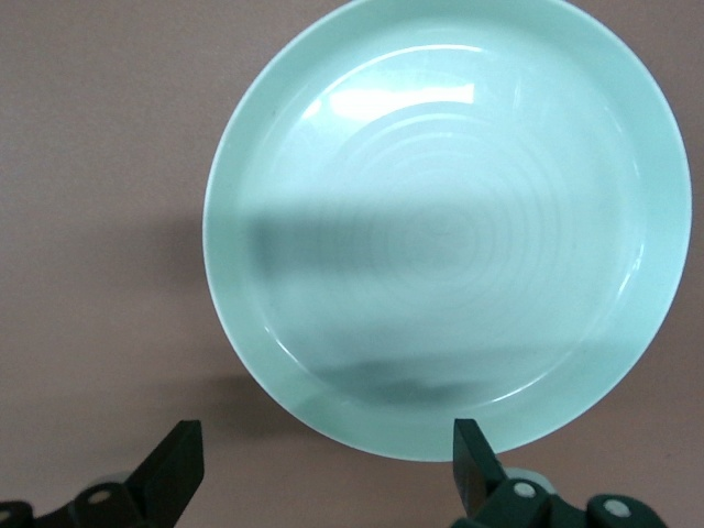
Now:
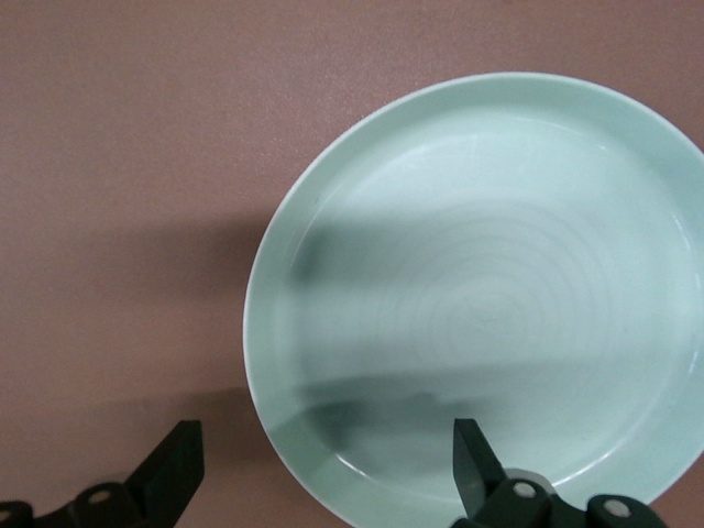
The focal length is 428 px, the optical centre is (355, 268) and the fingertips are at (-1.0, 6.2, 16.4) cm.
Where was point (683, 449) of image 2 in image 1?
[624, 356]
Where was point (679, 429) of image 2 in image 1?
[621, 338]
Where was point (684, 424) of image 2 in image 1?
[626, 332]
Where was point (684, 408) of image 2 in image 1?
[627, 317]
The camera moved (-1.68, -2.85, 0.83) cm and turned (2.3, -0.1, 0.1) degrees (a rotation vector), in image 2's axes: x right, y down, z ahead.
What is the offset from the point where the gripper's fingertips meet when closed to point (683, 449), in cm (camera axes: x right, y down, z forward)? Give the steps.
Match in image 1: (624, 356)
Lens distortion: small
With the camera's turn undone = (624, 356) rotated by (-2.3, 0.1, -0.1) degrees = (628, 374)
Shift in y = 374 − 449 = -75 px
Pixels from centre = 374 − 268 = 106 px
Depth = (focal length × move down − pixels from centre × move ahead) ÷ shift = (428 × (-2.85) − 106 × 0.83) ÷ (-75) = (-1219.8 − 87.98) ÷ (-75) = -1307.78 ÷ (-75) = 17.4 cm
Right of the camera ≈ 13.5 cm
Down from the camera ≈ 7.5 cm
Offset = (right, down, depth) − fingertips = (13.5, 7.5, 17.4) − (-1.0, 6.2, 16.4) = (14.5, 1.3, 1.0) cm
Would closing now pinch that exact spot? no
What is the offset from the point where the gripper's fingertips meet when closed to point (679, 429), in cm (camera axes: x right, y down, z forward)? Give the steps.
Match in image 1: (621, 338)
Lens distortion: small
With the camera's turn undone = (621, 338) rotated by (-2.3, 0.1, -0.1) degrees = (624, 355)
Shift in y = 355 − 429 = -74 px
Pixels from centre = 355 − 268 = 87 px
Depth = (focal length × move down − pixels from centre × move ahead) ÷ shift = (428 × (-2.85) − 87 × 0.83) ÷ (-74) = (-1219.8 − 72.21) ÷ (-74) = -1292.01 ÷ (-74) = 17.5 cm
Right of the camera = (x − centre x) × depth ÷ focal length = (679 − 355) × 17.5 ÷ 428 = 13.2 cm
Down from the camera = (y − centre y) × depth ÷ focal length = (429 − 268) × 17.5 ÷ 428 = 6.6 cm
Offset = (right, down, depth) − fingertips = (13.2, 6.6, 17.5) − (-1.0, 6.2, 16.4) = (14.2, 0.4, 1.1) cm
Would closing now pinch that exact spot? no
